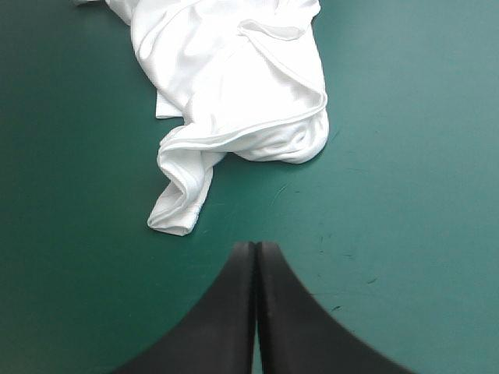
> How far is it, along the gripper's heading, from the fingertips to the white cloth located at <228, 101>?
28.2 centimeters
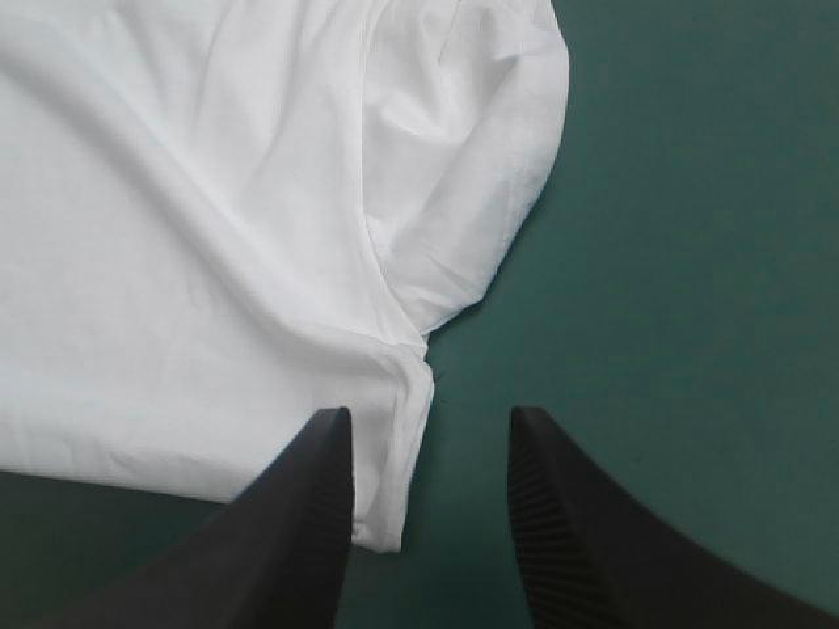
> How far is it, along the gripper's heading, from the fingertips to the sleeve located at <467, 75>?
24.8 centimeters
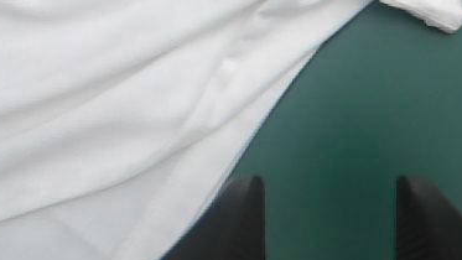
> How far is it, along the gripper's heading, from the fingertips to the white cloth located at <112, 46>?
17.3 centimeters
